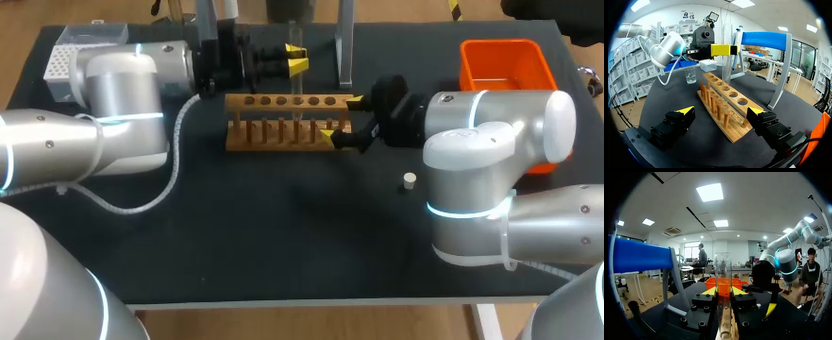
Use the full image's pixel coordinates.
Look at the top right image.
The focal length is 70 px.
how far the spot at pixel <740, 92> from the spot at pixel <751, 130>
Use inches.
7.1

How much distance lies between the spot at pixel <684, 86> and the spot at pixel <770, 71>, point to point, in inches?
71.7

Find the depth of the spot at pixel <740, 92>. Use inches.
12.4

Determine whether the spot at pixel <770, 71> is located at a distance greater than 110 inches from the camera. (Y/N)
N

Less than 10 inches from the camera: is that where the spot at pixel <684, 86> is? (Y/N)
N

